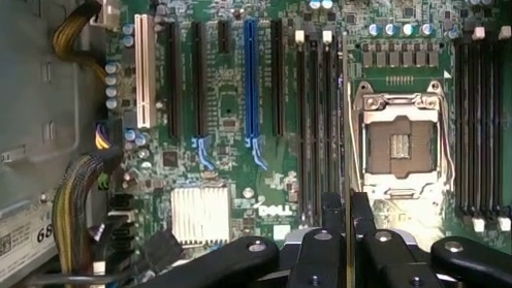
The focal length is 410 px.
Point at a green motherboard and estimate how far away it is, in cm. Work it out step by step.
Position in the image: (265, 59)
Opposite edges: (109, 107), (510, 101)
Size in pixels = √((510 − 109)² + (107 − 101)²) = 401 px
Actual size ≈ 31.3 cm
Depth = focal length × actual size ÷ size in pixels = 410 × 31.3 ÷ 401 = 32.0 cm
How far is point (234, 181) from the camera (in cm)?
32.3
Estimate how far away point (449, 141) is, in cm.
32.3
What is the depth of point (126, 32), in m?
0.311
